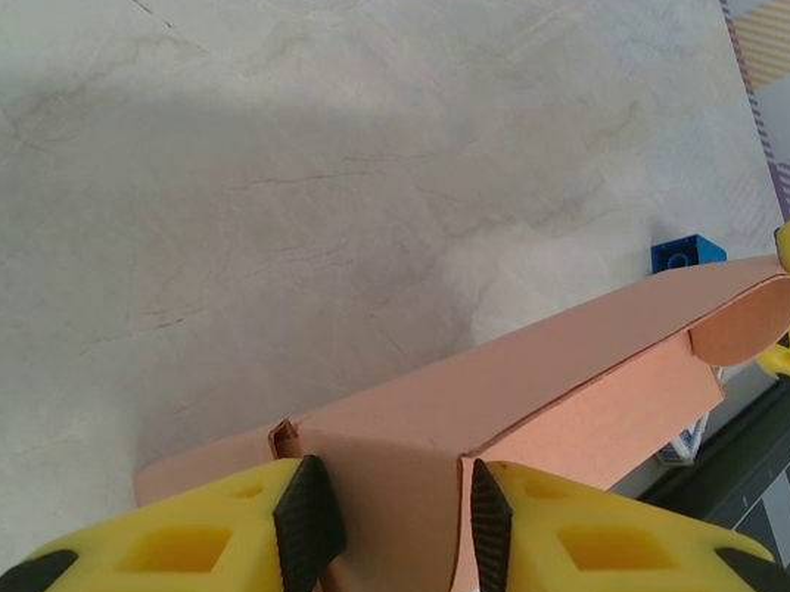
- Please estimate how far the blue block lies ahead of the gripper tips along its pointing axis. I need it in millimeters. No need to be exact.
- Estimated 266 mm.
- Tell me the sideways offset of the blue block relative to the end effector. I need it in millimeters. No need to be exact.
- Around 193 mm right.
